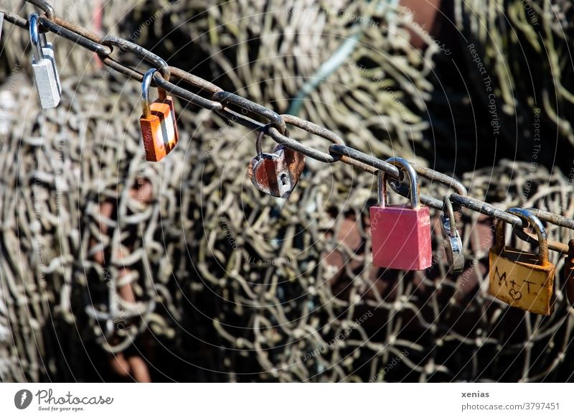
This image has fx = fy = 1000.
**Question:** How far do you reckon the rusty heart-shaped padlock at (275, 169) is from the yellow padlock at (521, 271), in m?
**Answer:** approx. 0.169 m

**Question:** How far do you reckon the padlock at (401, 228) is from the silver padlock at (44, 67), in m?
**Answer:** approx. 0.252 m

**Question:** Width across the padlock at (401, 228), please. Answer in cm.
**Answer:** approx. 3.8 cm

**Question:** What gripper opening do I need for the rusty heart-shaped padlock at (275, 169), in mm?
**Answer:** approx. 32 mm

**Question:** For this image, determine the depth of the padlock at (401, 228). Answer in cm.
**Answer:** approx. 63.8 cm

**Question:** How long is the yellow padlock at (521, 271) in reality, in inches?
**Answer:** approx. 2.6 in

